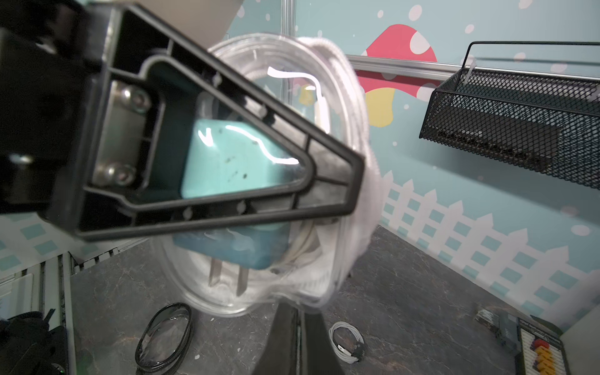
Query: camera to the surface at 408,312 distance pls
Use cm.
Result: 45.4 cm.
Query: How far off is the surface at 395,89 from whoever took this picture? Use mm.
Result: 556 mm.
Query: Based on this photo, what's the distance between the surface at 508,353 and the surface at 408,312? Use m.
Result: 0.176 m.
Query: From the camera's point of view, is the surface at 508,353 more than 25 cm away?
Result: Yes.
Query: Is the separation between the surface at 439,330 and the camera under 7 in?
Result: No.
